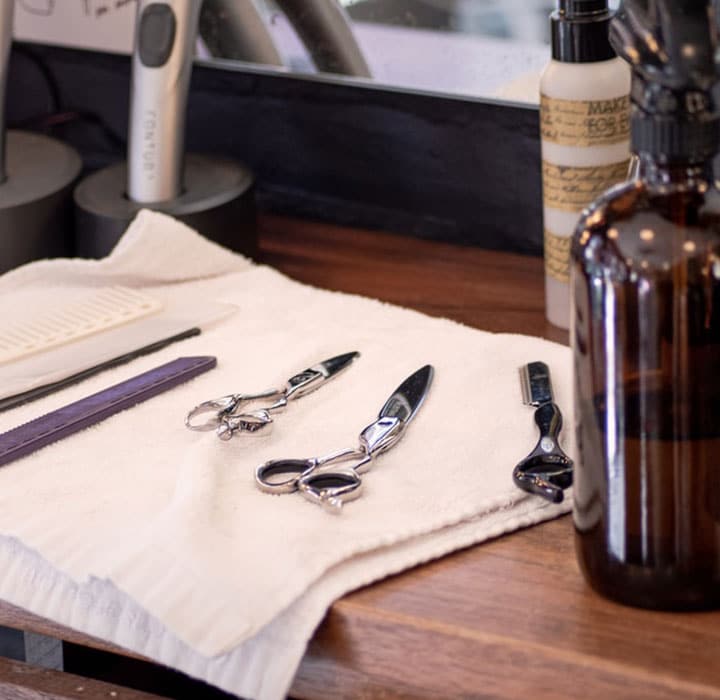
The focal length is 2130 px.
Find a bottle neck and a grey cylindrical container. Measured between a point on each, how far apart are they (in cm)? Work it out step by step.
Bottle neck: pixel (675, 174), depth ≈ 99.1 cm
Grey cylindrical container: pixel (193, 207), depth ≈ 146.1 cm
Offset in the image plane ≈ 26.2 cm
Depth offset = 146.1 − 99.1 = 47.0 cm
Distance = √(offset in the image plane² + depth offset²) = √(26.2² + 47.0²) = 53.8 cm
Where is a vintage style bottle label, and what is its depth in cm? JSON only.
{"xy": [585, 121], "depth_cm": 127.9}
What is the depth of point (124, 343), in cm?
132.6
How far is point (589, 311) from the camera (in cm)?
100.6
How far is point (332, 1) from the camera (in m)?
1.542
